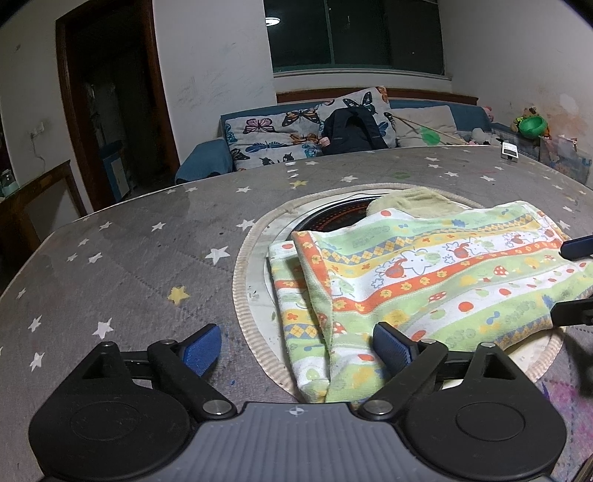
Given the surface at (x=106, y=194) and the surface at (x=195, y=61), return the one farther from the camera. the surface at (x=106, y=194)
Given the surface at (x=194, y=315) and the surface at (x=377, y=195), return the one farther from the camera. the surface at (x=377, y=195)
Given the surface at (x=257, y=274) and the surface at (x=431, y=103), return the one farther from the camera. the surface at (x=431, y=103)
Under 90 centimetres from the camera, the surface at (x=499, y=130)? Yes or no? no
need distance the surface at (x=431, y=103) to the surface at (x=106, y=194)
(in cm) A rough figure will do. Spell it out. two hundred eighty-three centimetres
